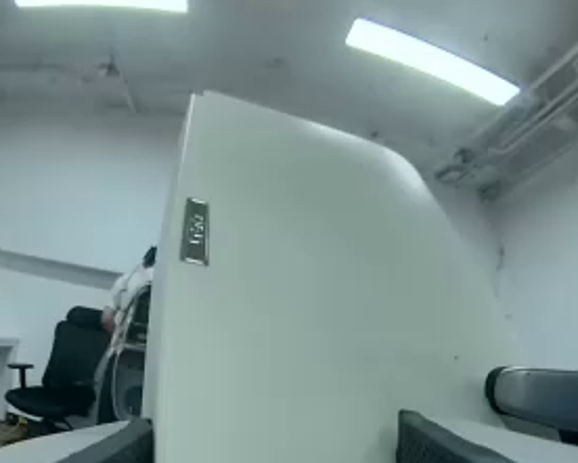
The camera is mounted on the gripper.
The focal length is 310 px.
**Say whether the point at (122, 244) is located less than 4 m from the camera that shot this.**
Yes.

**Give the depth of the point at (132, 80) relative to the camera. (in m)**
2.534

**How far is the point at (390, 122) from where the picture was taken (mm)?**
2970

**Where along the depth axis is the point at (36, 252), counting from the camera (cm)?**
225.5

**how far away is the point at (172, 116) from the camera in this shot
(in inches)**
114.2

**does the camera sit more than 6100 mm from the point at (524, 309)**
No.

